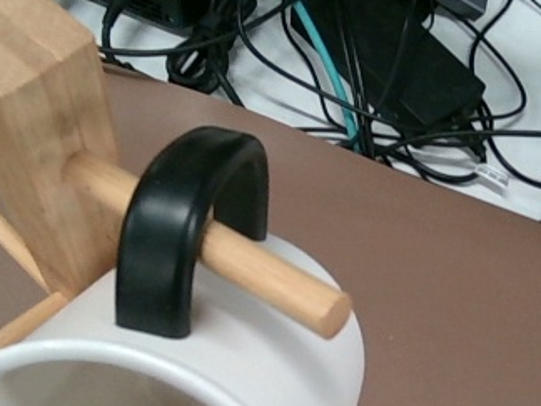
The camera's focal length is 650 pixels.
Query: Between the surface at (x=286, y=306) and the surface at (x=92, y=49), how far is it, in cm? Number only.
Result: 6.9
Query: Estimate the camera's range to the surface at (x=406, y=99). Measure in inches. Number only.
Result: 22.1
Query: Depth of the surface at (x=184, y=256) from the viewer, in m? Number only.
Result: 0.133
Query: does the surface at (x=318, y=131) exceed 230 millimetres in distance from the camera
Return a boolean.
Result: true
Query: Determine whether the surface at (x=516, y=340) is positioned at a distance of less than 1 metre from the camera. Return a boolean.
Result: true
